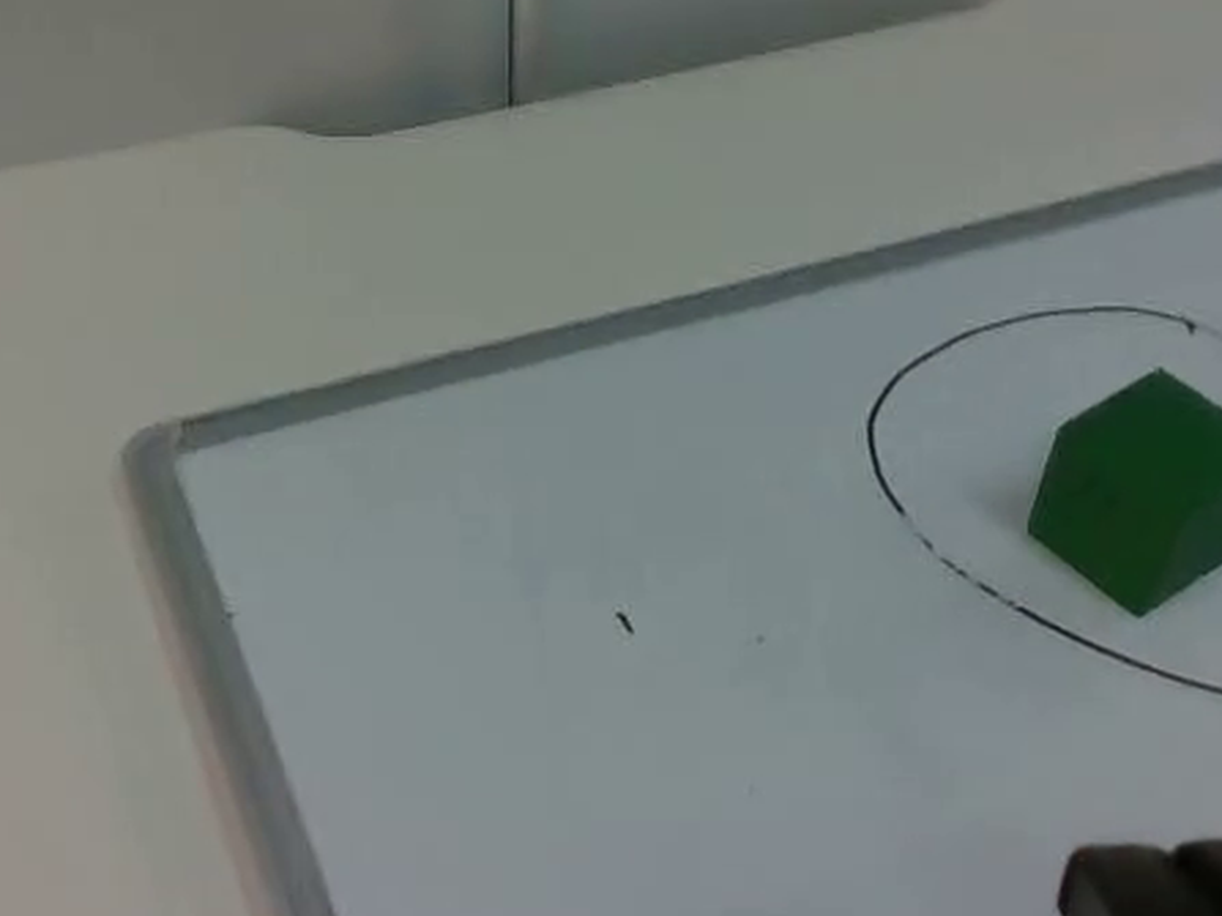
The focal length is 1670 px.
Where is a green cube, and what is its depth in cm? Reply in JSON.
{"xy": [1149, 488], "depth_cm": 52.8}
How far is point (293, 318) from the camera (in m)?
0.67
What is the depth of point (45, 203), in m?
0.73
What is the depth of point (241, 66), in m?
0.77
